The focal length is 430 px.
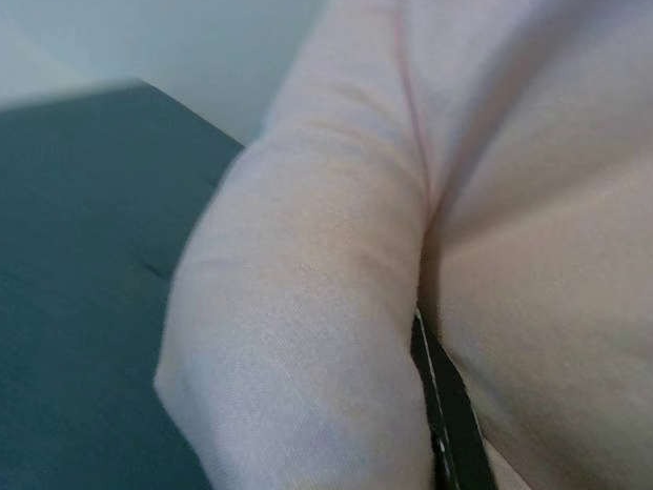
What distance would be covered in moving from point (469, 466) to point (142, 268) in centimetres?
36.0

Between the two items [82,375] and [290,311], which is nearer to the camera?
[290,311]

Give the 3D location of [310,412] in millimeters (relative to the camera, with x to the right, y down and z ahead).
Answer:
(-2, 23, 58)

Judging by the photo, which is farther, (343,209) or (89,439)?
(89,439)

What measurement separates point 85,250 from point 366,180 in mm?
334

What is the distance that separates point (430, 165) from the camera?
98 millimetres

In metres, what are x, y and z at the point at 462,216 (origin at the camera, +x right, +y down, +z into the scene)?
(0.029, -0.006, 0.092)

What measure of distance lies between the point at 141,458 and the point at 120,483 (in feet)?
0.056

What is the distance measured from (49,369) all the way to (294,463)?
255mm

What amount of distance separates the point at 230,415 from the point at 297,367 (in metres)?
0.012

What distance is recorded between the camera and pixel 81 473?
8.59 inches

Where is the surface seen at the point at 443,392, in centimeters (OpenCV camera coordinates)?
(1.8, 2.3, 6.7)

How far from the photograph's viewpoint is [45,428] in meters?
0.225

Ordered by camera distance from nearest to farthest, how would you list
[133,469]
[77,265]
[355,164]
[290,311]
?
[290,311] → [355,164] → [133,469] → [77,265]

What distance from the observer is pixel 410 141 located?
100mm

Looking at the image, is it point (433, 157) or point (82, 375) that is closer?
point (433, 157)

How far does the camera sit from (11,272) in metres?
0.291

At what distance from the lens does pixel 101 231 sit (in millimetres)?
381

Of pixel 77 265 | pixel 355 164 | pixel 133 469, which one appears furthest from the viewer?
pixel 77 265

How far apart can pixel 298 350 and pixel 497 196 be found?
51 mm

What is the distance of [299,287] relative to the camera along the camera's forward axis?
6.7 cm

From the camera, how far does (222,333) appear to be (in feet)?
0.219

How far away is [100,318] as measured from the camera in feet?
0.996
